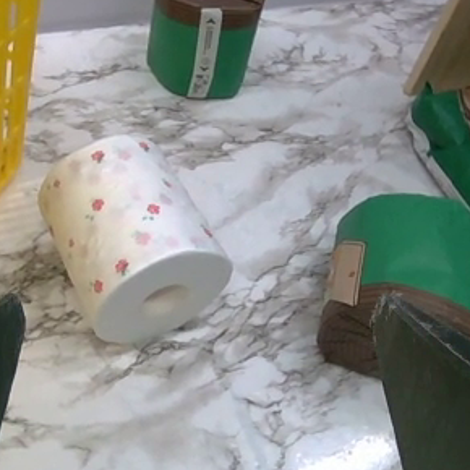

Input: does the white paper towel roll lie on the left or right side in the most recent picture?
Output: Left
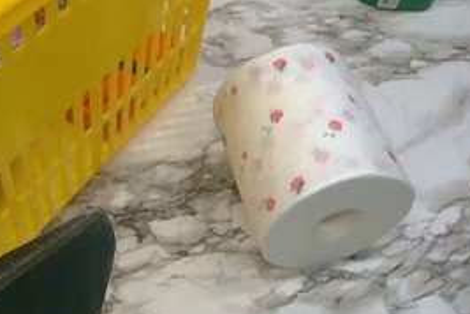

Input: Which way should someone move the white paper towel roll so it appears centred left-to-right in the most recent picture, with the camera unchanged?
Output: Left
